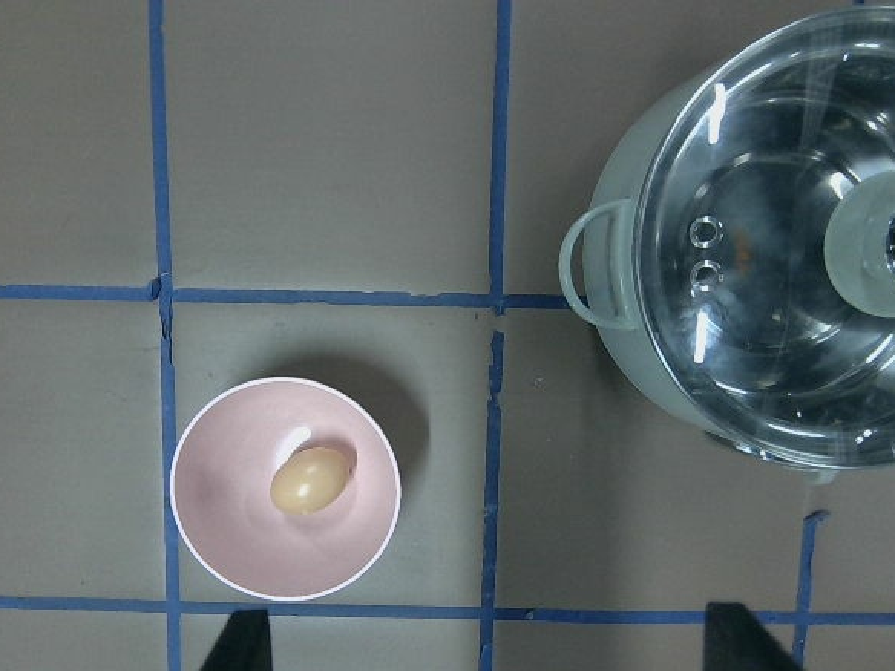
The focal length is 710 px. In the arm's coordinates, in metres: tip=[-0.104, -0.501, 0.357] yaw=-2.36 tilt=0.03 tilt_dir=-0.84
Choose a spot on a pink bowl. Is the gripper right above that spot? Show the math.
Pink bowl: at (272, 555)
Where the gripper would land: (447, 408)
Error right in the picture ≈ -0.126 m
Error up in the picture ≈ -0.099 m
Picture right, in the arm's axes = (cos(yaw), sin(yaw)) = (cos(-2.36), sin(-2.36)) = (-0.710, -0.704)
Picture up, in the arm's axes = (-sin(yaw), cos(yaw)) = (0.704, -0.710)
Move = error right * picture right + error up * picture up = -0.126 * (-0.710, -0.704) + (-0.099) * (0.704, -0.710) = (0.020, 0.159) m
New position = tip + move = (-0.104, -0.501) + (0.020, 0.159) = (-0.084, -0.342) m
Length of the move = sqrt(0.020^2 + 0.159^2) = 0.160 m
Lined up (within 0.02 m)? 0.160 >= 0.02, so no
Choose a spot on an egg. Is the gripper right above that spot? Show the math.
Egg: at (308, 483)
Where the gripper would land: (447, 408)
Error right in the picture ≈ -0.096 m
Error up in the picture ≈ -0.044 m
Picture right, in the arm's axes = (cos(yaw), sin(yaw)) = (cos(-2.36), sin(-2.36)) = (-0.710, -0.704)
Picture up, in the arm's axes = (-sin(yaw), cos(yaw)) = (0.704, -0.710)
Move = error right * picture right + error up * picture up = -0.096 * (-0.710, -0.704) + (-0.044) * (0.704, -0.710) = (0.037, 0.099) m
New position = tip + move = (-0.104, -0.501) + (0.037, 0.099) = (-0.067, -0.402) m
Length of the move = sqrt(0.037^2 + 0.099^2) = 0.106 m
Lined up (within 0.02 m)? 0.106 >= 0.02, so no
